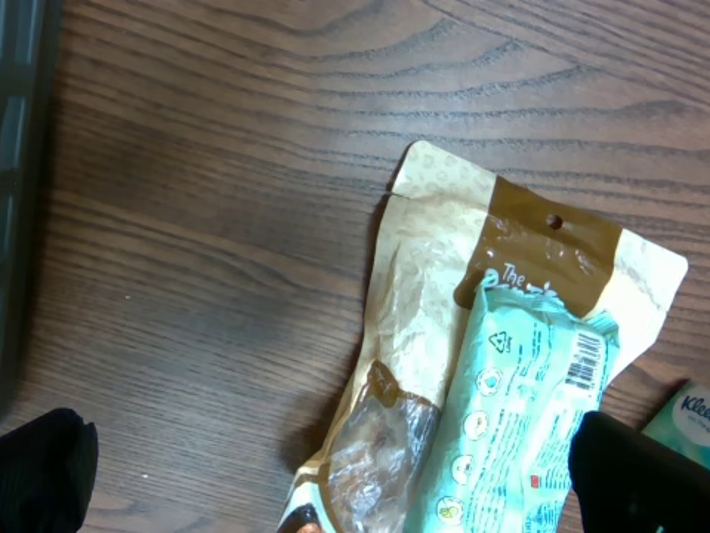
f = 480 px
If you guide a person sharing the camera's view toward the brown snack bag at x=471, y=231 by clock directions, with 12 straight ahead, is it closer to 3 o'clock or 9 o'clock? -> 3 o'clock
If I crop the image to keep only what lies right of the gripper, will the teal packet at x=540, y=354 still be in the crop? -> Yes
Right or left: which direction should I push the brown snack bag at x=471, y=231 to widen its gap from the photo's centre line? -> Right
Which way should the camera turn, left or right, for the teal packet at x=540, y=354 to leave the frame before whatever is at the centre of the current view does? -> Left
